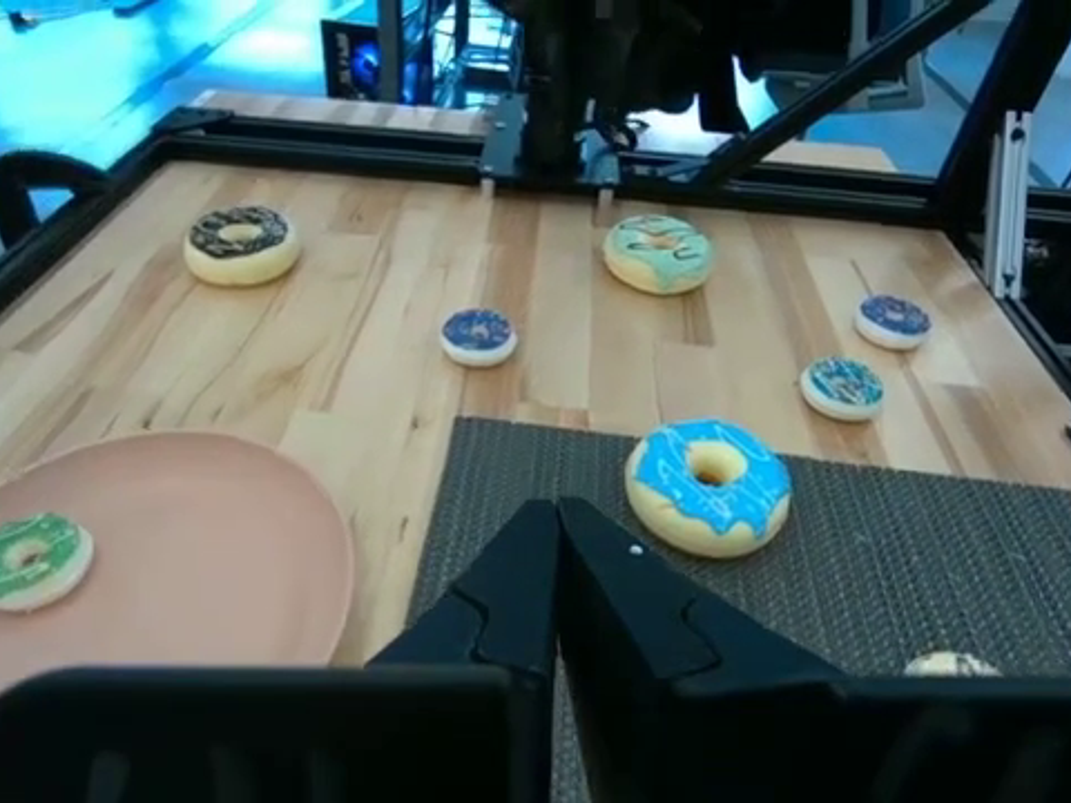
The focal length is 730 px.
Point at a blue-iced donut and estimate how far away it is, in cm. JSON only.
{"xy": [708, 480], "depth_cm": 37.6}
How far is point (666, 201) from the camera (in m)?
0.662
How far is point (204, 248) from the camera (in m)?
0.514
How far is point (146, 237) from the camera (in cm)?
57.1
